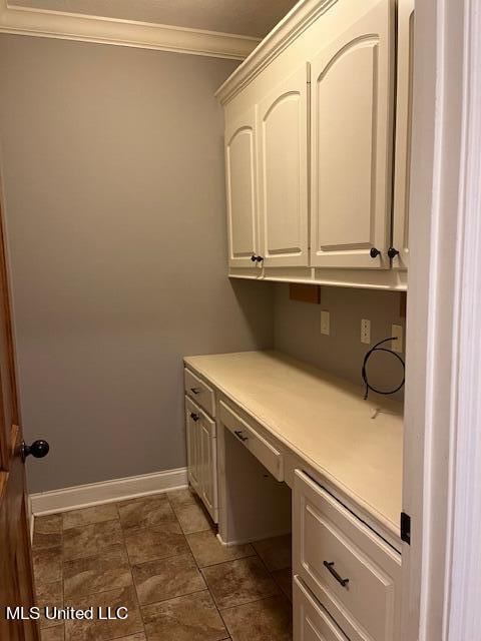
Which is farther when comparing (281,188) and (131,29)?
(131,29)

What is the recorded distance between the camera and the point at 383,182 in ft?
4.37

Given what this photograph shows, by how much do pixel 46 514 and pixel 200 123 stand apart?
245 cm

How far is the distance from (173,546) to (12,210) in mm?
1929

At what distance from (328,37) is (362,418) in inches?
52.2

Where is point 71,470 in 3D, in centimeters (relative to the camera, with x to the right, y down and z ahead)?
(-99, 87, 268)

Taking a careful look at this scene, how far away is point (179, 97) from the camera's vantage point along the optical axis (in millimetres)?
2656

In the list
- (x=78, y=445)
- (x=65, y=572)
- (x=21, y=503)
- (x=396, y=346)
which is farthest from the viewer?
(x=78, y=445)

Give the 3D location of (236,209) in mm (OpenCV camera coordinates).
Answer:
(-19, -615, 2545)

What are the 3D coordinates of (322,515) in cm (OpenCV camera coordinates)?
(22, 53, 125)

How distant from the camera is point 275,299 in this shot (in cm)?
296

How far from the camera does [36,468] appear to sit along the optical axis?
2607 millimetres

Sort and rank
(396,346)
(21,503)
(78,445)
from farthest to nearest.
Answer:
(78,445), (396,346), (21,503)

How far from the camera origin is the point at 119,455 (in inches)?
109

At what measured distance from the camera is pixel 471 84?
57 cm

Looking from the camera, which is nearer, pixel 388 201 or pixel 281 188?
pixel 388 201

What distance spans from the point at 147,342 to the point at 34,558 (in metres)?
1.24

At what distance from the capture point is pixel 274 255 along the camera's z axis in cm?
213

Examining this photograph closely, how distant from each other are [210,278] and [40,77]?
1399mm

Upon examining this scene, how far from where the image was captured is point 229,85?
245 centimetres

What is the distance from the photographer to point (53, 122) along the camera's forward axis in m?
2.44

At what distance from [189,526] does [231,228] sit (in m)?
1.68

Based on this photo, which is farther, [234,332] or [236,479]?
[234,332]
